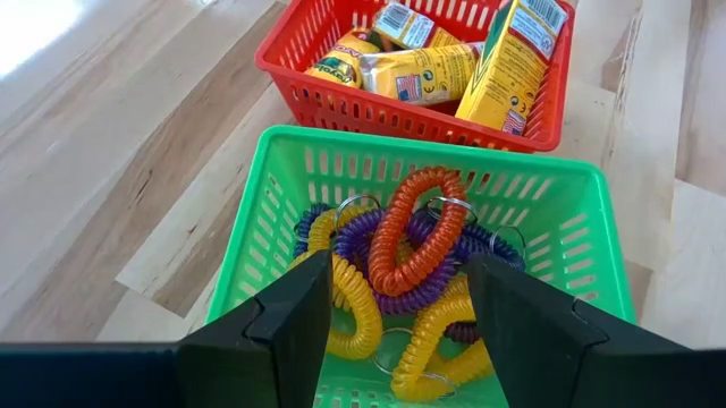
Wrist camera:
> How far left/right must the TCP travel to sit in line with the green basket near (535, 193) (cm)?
Right 7.2 centimeters.
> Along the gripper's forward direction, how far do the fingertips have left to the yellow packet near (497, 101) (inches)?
4.0 inches.
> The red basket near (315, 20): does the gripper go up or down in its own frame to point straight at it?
Up.
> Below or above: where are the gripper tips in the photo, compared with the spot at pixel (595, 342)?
Above.
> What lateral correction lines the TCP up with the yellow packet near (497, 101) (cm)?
Right 5.8 centimeters.
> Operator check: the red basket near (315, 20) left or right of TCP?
Left.
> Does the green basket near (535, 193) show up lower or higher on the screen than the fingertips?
Higher.
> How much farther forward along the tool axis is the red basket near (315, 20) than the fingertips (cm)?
15.4 centimeters.
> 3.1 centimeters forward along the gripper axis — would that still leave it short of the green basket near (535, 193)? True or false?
True.
